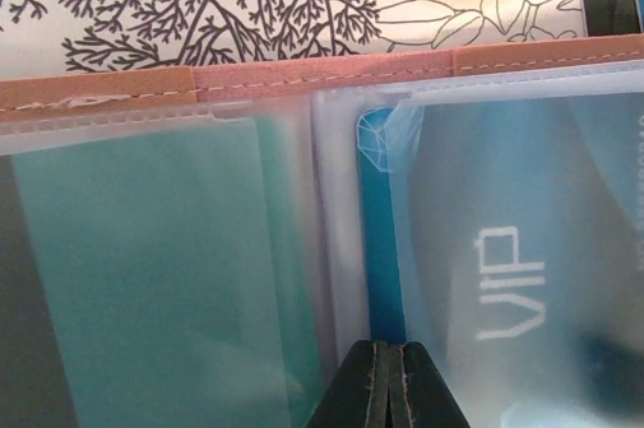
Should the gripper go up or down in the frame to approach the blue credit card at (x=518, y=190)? up
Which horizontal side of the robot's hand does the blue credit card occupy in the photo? right
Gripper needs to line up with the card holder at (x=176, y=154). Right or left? left
